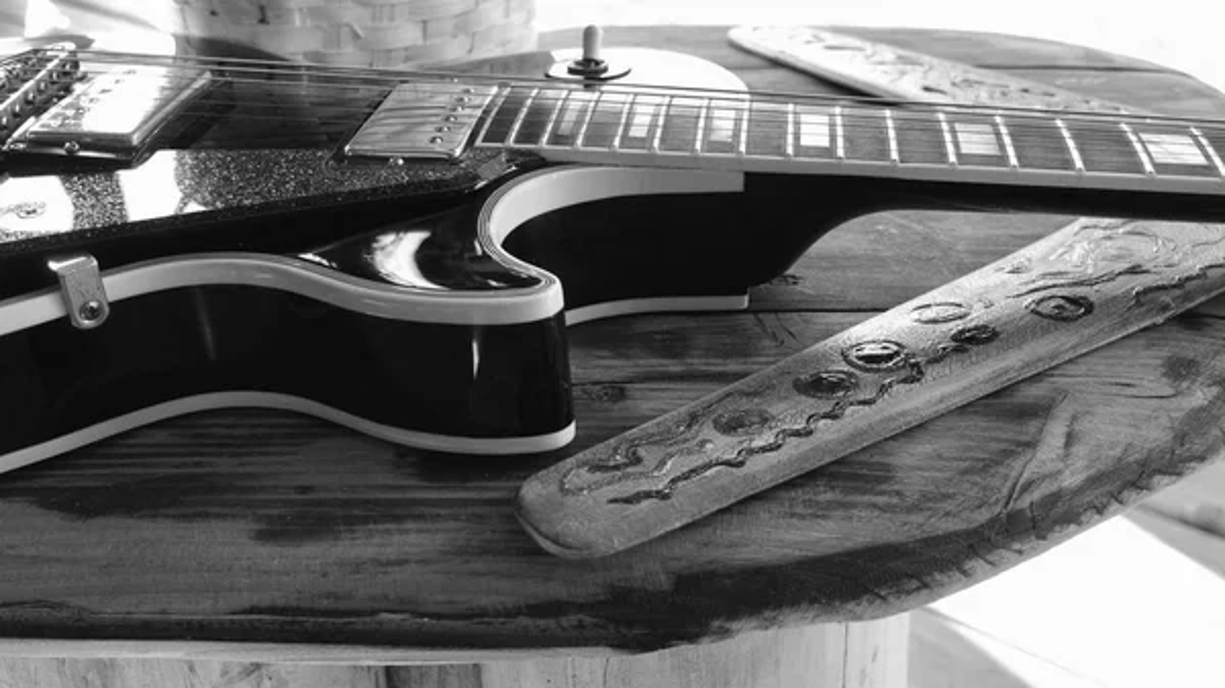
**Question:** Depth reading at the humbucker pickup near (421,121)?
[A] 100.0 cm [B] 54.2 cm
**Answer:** [B] 54.2 cm

